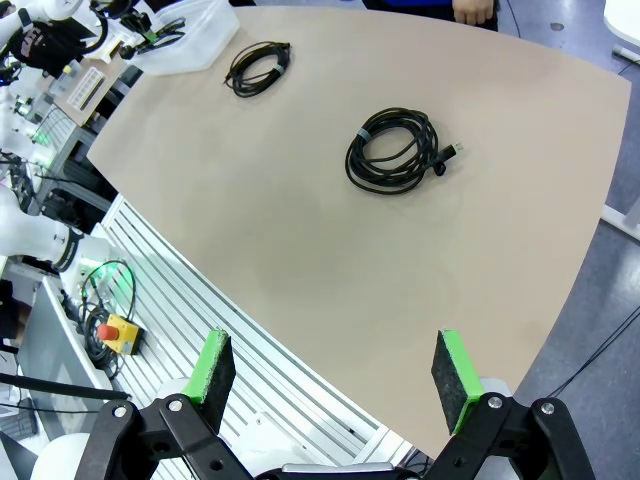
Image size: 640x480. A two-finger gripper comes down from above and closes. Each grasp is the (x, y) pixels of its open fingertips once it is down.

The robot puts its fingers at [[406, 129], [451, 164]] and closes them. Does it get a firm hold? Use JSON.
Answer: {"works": false, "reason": "slips"}

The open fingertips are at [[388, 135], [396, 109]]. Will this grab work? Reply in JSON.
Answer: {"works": true}

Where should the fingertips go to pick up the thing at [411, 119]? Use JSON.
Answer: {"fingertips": [[397, 146], [424, 192]]}

